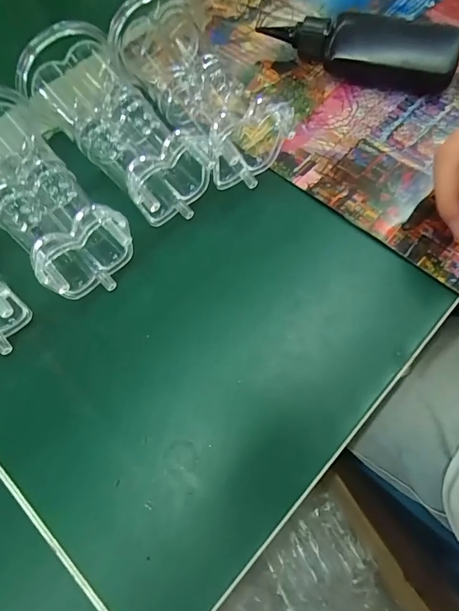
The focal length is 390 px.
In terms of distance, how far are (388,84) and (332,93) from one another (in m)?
0.040

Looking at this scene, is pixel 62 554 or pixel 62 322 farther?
pixel 62 322

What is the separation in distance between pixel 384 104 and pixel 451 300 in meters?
0.157

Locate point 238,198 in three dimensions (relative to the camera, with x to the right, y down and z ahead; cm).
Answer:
(0.6, -7.2, 26.1)

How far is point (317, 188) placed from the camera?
0.848 feet

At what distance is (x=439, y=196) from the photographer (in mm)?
212

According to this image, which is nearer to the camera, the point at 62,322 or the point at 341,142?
the point at 62,322

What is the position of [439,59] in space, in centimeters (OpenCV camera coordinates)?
(15.7, -18.4, 29.2)

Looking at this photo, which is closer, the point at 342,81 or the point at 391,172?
the point at 391,172

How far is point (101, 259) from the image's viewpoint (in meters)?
0.238

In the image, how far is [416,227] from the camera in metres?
0.242

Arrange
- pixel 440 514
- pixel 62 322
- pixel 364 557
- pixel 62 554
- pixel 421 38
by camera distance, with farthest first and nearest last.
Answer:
1. pixel 364 557
2. pixel 440 514
3. pixel 421 38
4. pixel 62 322
5. pixel 62 554

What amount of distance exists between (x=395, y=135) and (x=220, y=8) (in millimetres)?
198

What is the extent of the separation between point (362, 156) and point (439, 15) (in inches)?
6.58

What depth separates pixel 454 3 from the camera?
0.324 metres

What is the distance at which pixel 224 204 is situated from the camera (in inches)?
10.21

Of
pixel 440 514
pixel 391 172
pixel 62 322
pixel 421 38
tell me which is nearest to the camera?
pixel 62 322

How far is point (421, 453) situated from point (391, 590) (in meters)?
0.473

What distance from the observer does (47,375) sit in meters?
0.228

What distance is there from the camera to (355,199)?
252mm

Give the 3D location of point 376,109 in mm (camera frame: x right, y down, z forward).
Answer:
(107, -143, 285)

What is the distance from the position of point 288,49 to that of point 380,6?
0.316 ft

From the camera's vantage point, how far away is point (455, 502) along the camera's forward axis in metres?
0.342
